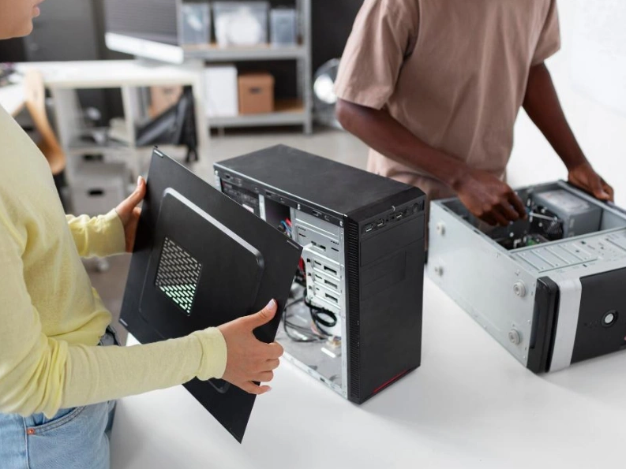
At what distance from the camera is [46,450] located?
0.79m

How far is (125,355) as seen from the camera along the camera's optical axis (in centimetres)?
73

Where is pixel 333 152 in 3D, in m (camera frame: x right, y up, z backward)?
(0.13, 0.52, -4.28)

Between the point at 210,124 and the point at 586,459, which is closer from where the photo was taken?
the point at 586,459

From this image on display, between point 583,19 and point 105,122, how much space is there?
345 centimetres

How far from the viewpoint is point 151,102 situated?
4469mm

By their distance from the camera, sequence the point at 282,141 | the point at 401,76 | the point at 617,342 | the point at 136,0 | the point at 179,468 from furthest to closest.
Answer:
the point at 282,141 → the point at 136,0 → the point at 401,76 → the point at 617,342 → the point at 179,468

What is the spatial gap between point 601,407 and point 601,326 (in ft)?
0.44

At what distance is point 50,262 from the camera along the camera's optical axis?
2.47ft

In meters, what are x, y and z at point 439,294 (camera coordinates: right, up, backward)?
(0.24, -0.12, -1.29)

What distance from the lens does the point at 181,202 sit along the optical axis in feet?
2.99

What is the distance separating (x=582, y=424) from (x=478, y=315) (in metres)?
0.27

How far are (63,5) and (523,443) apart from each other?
4403 mm

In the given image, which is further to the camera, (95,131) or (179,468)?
(95,131)

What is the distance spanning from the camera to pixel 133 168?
11.9 feet

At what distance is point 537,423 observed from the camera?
95cm

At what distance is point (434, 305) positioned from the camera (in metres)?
1.25

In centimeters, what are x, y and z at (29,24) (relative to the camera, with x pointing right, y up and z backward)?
(-30, 22, -71)

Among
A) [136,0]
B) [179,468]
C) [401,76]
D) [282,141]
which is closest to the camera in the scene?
[179,468]

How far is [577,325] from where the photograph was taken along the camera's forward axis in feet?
3.37

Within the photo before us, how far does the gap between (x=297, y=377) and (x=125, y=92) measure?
2602 mm

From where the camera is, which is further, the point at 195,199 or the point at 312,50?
the point at 312,50

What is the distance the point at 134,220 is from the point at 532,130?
222cm
